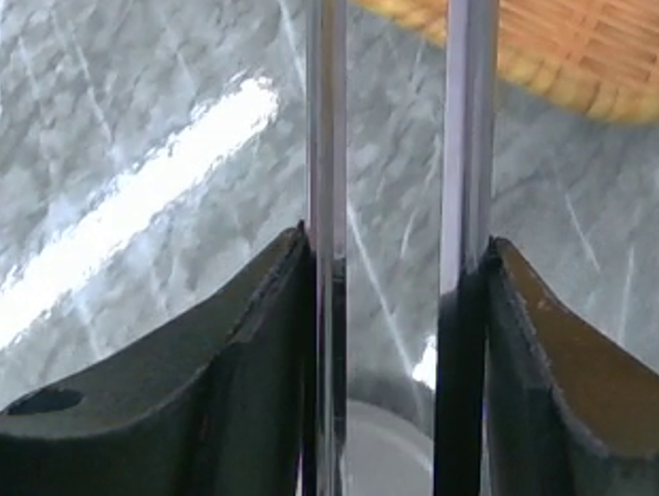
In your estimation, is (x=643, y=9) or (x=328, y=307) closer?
(x=328, y=307)

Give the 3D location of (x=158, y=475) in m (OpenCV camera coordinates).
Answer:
(-0.013, 0.017, 0.069)

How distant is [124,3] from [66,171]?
0.06 metres

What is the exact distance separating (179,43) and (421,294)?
12.5 centimetres

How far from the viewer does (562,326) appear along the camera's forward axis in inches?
3.90

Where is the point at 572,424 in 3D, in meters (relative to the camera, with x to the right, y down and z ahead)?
(0.019, 0.014, 0.066)

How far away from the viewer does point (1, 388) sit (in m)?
0.33

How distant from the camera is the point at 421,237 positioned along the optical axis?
0.30 meters

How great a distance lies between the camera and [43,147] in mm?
313

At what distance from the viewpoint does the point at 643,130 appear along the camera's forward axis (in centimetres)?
28.4

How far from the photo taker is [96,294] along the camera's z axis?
32.1 cm

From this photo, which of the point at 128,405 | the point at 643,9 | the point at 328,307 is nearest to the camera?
the point at 128,405

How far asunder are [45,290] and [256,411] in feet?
0.79

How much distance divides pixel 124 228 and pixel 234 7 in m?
0.09

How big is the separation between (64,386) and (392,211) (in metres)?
0.22

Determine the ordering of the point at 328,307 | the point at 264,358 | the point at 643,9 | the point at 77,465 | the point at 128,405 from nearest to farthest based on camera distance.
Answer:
the point at 77,465, the point at 128,405, the point at 264,358, the point at 328,307, the point at 643,9

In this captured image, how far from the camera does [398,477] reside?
0.32 metres

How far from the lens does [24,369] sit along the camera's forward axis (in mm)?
330

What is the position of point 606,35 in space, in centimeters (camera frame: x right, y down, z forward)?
(9.3, -7.1, 26.4)

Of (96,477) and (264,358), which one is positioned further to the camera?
(264,358)

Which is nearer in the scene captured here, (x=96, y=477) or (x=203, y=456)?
(x=96, y=477)

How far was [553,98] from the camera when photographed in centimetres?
26.3

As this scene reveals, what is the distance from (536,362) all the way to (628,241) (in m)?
0.22
